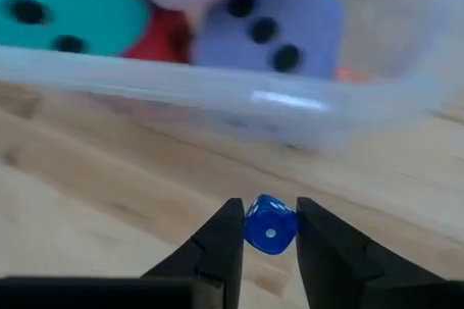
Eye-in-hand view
Teleop here, how wide is the small blue plastic die so I can set the jaws? 16 mm
